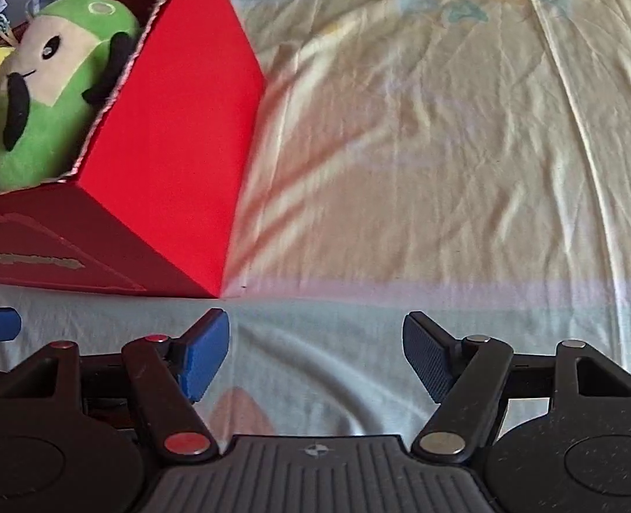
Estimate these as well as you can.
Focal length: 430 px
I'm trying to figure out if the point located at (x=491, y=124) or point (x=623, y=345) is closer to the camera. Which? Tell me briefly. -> Point (x=623, y=345), it seems.
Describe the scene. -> A red open box sits at the upper left on a wrinkled, pale cloth, with a green plush toy with a beige face inside it. The black gripper, with one blue finger pad and one dark pad, spans the bottom of the view. Most of the cloth to the right is empty.
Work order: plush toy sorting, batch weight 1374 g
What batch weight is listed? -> 1374 g
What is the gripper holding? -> The gripper isn't holding anything; its fingers are open and empty.
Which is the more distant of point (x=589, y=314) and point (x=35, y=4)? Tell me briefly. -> Point (x=35, y=4) sits farther back.
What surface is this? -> It is a surface covered with a wrinkled, light-coloured cloth.
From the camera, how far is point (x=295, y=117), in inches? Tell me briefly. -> It's about 12.1 inches away.
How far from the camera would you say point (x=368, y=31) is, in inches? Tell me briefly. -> Approximately 13.0 inches.
